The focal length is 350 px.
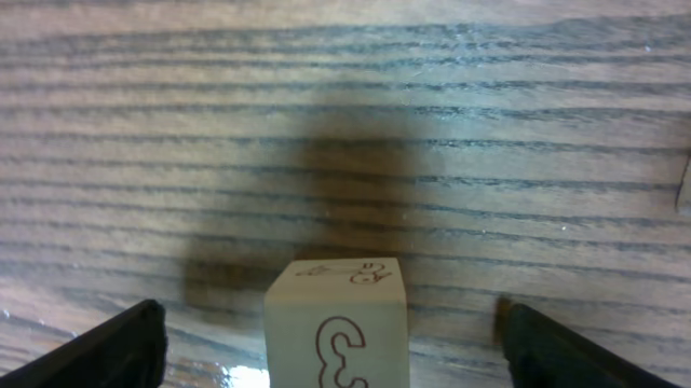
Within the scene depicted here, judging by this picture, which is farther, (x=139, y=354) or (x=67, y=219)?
(x=67, y=219)

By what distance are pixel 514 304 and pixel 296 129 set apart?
76 mm

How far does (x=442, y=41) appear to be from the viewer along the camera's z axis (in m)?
0.095

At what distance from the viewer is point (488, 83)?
95 millimetres

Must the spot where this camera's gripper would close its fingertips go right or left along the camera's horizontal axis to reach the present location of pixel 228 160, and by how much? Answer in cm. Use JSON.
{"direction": "left", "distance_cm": 3.3}

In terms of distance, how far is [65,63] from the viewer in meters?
0.105

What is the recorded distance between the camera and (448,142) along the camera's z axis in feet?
0.319

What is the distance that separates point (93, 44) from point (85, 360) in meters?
0.089

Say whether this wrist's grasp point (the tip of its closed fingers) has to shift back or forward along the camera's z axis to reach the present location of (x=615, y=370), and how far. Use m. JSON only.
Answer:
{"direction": "back", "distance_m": 0.034}

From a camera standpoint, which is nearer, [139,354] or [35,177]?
[139,354]

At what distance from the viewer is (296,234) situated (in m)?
0.103

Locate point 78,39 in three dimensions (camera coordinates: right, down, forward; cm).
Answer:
(-7.9, -4.6, 10.4)

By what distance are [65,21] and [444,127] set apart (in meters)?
0.116

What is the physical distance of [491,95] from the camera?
9.5 centimetres

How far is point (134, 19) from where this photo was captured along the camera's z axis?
102 mm

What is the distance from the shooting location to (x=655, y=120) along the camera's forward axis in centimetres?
9.2

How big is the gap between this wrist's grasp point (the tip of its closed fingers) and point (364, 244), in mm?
22

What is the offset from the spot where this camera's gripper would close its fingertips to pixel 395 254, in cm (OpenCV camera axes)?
(1.6, -1.7, 0.7)

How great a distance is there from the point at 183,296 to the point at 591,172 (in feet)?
0.406

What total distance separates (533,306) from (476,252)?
23mm

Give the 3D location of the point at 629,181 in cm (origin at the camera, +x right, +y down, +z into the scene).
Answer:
(7.8, -0.3, 9.4)

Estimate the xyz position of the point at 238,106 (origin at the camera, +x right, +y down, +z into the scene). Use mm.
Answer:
(-30, -25, 101)

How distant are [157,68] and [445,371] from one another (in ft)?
0.405

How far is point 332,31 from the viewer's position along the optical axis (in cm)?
9.7
